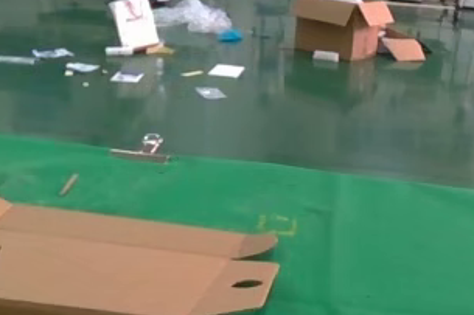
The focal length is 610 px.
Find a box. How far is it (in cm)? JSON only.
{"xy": [339, 27], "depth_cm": 394.9}
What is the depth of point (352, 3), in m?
3.781
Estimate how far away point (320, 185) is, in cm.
71.8
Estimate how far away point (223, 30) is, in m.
4.431
